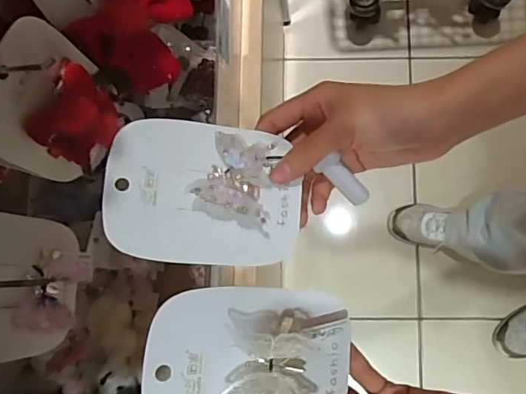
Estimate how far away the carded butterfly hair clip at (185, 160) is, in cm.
29.5
